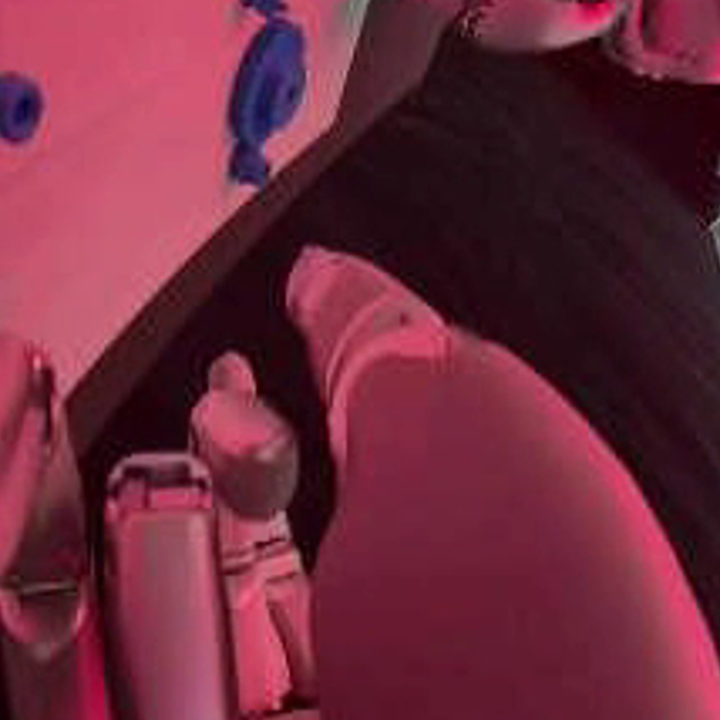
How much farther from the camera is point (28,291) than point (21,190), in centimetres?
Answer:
2.1
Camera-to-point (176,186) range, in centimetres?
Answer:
21.4
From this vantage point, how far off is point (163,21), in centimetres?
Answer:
14.7
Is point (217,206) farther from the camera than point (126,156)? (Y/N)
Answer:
Y.
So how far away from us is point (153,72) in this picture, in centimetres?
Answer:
15.6
